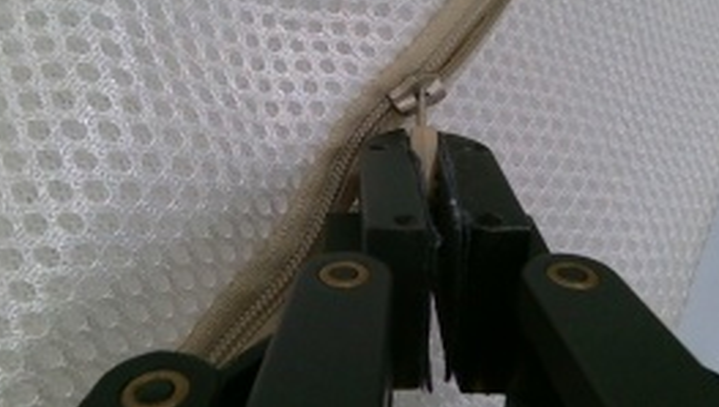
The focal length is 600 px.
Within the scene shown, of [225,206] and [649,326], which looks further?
[225,206]

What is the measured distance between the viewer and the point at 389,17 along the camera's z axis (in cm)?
11.9

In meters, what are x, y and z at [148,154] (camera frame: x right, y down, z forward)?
(-0.039, -0.009, 0.110)

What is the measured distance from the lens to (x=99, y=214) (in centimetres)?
10.6

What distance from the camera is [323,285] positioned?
2.81 inches

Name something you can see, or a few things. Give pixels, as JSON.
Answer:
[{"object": "mesh laundry bag", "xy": [121, 121]}]

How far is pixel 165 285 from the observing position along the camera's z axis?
0.327 ft

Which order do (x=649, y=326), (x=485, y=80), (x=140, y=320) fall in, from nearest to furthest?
(x=649, y=326)
(x=140, y=320)
(x=485, y=80)

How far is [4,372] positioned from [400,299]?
67 millimetres

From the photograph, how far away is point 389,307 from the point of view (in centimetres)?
6.8

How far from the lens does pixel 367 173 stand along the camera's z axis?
9.0 cm

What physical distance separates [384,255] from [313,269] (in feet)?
0.03

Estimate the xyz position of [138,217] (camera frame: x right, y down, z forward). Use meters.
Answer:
(-0.039, 0.002, 0.104)

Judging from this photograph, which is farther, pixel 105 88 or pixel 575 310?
pixel 105 88

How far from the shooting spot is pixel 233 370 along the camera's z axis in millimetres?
67

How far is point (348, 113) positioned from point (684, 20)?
12.3 cm

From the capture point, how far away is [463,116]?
0.13 meters
